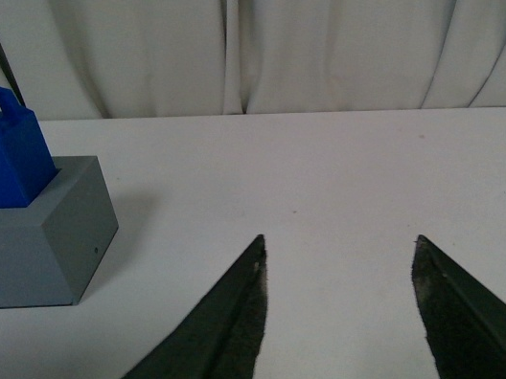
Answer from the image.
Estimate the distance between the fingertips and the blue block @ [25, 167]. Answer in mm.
265

